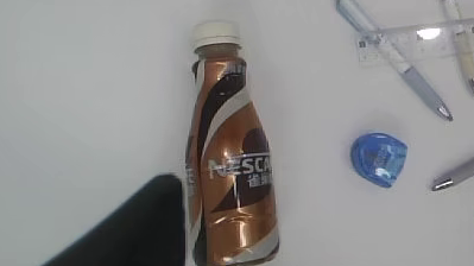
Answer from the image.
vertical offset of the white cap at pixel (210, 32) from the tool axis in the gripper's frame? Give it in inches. down: 2.1
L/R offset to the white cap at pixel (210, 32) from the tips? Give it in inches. left: 3.2
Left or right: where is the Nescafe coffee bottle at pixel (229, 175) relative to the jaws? left
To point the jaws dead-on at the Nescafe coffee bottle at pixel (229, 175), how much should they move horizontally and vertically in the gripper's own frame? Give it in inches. left: 2.5 and down: 5.1
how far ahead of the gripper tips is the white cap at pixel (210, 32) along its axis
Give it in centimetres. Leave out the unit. 28.0
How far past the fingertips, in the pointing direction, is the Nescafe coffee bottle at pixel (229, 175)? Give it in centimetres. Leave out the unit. 22.0
